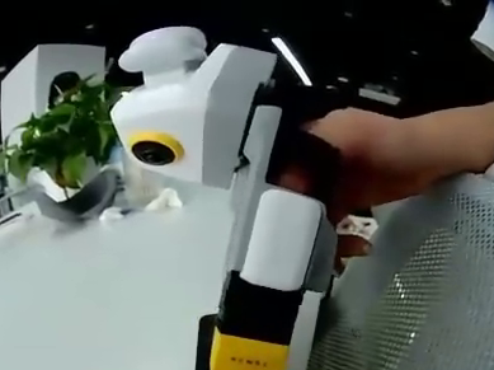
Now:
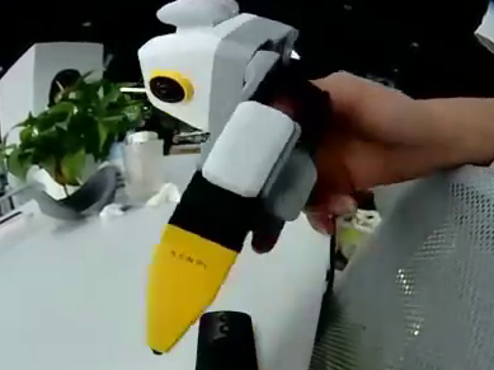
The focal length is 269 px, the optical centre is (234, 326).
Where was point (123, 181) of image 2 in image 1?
[123, 184]
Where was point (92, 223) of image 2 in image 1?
[92, 226]
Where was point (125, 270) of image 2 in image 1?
[124, 273]
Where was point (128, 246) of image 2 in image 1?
[128, 249]
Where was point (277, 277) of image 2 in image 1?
hidden
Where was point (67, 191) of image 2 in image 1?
[68, 193]
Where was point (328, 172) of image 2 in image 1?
moved
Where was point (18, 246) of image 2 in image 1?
[17, 247]
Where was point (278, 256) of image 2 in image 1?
hidden
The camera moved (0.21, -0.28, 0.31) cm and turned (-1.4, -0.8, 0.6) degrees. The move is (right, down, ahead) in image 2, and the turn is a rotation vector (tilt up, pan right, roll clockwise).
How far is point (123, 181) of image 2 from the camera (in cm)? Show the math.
In image 1: (123, 184)
Lens distortion: too large to triangulate
Estimated depth ≈ 45.6 cm
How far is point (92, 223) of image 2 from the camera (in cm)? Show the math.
In image 1: (92, 226)
Lens distortion: too large to triangulate
Estimated depth ≈ 40.9 cm
